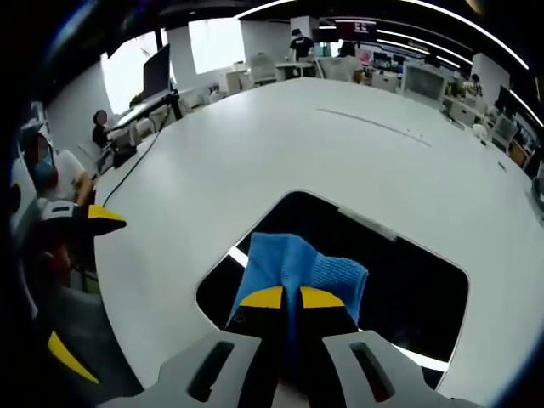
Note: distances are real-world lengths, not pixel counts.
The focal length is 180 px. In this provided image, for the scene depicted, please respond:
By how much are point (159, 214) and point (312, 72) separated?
14.021 ft

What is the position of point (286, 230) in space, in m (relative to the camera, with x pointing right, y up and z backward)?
(0.002, -0.022, -0.165)

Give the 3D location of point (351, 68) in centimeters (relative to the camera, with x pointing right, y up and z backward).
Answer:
(69.8, 142.3, -133.1)

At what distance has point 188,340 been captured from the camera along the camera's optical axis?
0.10m

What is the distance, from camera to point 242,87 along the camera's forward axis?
375.7cm

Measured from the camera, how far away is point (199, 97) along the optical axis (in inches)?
147.84

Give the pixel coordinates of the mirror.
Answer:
(408,289)

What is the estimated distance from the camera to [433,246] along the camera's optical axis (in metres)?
0.14

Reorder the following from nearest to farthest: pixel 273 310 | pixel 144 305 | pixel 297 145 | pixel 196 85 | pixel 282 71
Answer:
1. pixel 273 310
2. pixel 144 305
3. pixel 297 145
4. pixel 282 71
5. pixel 196 85

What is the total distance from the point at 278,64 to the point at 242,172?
3.70m

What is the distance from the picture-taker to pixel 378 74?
173.6 cm

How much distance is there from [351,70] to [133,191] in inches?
79.04

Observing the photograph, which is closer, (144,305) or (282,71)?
(144,305)

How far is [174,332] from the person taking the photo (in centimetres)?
10.5

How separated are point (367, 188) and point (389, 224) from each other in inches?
2.23

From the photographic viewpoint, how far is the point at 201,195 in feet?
0.72

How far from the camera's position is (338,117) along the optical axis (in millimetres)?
361

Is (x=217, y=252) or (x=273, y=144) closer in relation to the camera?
(x=217, y=252)
